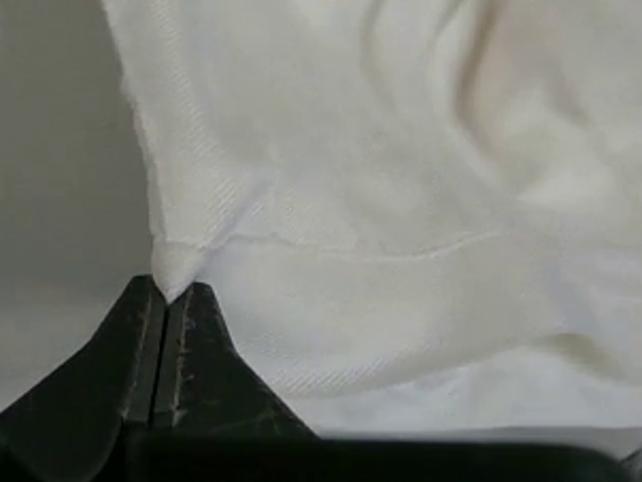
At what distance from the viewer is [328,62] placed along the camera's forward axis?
26.5cm

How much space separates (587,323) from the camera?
0.951 feet

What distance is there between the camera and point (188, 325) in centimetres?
11.6

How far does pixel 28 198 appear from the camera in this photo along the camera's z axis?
0.812 feet

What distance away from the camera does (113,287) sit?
275 mm

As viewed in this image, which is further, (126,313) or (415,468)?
(126,313)

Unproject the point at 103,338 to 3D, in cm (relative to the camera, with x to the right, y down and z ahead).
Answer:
(-2.9, 1.3, 11.0)

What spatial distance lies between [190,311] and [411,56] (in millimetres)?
193

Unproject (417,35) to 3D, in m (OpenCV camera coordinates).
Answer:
(0.033, -0.072, 0.296)

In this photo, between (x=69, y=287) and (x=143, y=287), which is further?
(x=69, y=287)

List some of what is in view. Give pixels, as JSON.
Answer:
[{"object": "clothing", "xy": [432, 113]}]

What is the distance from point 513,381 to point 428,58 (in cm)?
11.3

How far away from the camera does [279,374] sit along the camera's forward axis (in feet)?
0.672

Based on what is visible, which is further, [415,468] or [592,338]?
[592,338]

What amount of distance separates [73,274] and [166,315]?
0.155 metres

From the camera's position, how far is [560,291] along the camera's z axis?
0.943 feet

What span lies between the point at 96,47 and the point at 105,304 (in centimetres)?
8.5

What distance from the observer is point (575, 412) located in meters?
0.289
